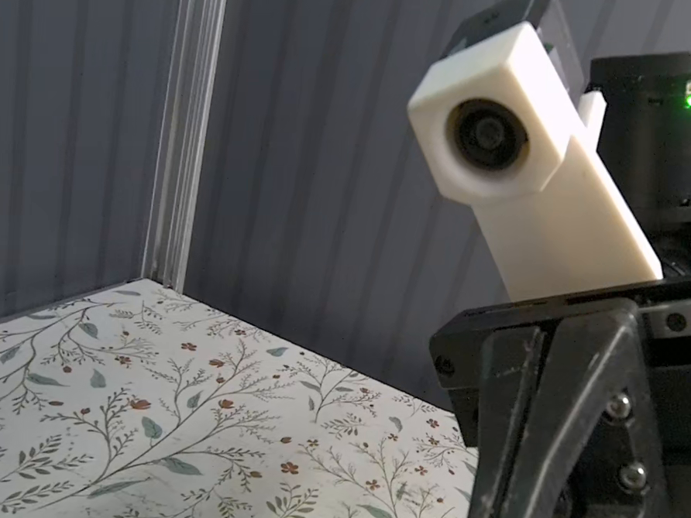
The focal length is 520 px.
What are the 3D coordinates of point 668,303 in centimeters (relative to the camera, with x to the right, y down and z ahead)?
(9.3, 1.1, 13.4)

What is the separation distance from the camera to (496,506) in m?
0.11

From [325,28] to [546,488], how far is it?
2.158 ft

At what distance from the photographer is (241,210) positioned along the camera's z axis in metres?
0.78

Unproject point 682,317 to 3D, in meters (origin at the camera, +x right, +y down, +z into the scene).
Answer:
(0.097, 0.015, 0.132)

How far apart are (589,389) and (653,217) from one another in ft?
0.35

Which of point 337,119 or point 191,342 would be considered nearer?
point 191,342

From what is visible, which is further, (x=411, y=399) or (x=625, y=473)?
(x=411, y=399)

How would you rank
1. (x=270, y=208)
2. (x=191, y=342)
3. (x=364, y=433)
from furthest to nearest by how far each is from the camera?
(x=270, y=208), (x=191, y=342), (x=364, y=433)

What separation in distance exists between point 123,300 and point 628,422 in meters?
0.67

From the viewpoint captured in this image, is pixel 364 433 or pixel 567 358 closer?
pixel 567 358

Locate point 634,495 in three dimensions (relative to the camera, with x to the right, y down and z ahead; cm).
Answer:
(8.0, 6.1, 12.5)

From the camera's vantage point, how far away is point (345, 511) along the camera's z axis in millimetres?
454

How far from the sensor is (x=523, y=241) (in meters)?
0.16

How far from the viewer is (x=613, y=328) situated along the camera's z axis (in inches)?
4.96

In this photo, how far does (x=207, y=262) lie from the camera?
818 millimetres

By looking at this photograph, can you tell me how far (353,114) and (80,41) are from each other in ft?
0.91

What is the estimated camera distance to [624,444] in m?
0.12

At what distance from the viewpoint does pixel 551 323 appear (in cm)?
14.6

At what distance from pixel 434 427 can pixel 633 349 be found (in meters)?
0.51

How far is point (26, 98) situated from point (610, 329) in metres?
0.61

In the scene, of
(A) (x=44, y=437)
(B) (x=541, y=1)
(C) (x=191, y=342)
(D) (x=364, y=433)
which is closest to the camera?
(B) (x=541, y=1)

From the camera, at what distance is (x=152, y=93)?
0.74 metres
